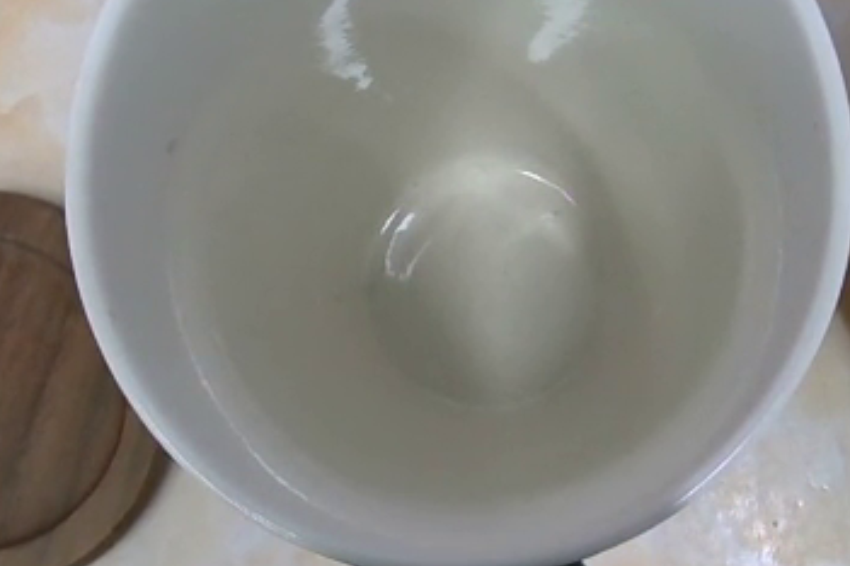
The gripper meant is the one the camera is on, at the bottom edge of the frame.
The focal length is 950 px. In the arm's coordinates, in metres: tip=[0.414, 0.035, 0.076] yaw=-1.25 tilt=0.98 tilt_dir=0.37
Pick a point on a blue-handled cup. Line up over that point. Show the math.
Blue-handled cup: at (454, 194)
Where the gripper would land: (477, 550)
Gap right in the image ~ -0.003 m
Gap up in the image ~ 0.055 m
Image right, in the arm's axes = (cos(yaw), sin(yaw)) = (cos(-1.25), sin(-1.25)) = (0.315, -0.949)
Image up, in the arm's axes = (-sin(yaw), cos(yaw)) = (0.949, 0.315)
Move = gap right * image right + gap up * image up = -0.003 * (0.315, -0.949) + 0.055 * (0.949, 0.315) = (0.051, 0.020) m
New position = tip + move = (0.414, 0.035) + (0.051, 0.020) = (0.465, 0.055) m
Length of the move = sqrt(0.051**2 + 0.020**2) = 0.055 m
Already lined up (within 0.02 m)? 0.055 >= 0.02, so no
